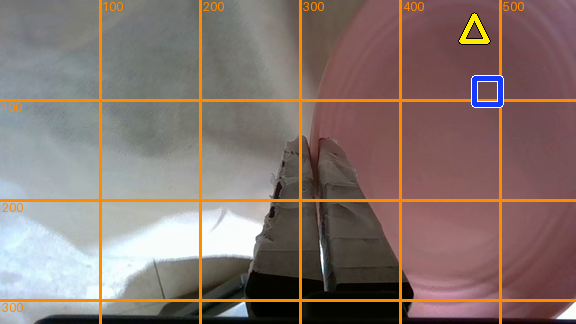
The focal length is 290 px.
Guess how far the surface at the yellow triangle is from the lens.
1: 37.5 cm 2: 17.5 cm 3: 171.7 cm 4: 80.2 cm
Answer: 2
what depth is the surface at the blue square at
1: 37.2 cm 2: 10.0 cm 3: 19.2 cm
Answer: 3
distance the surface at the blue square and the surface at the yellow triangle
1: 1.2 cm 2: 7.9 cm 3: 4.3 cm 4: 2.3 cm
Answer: 3
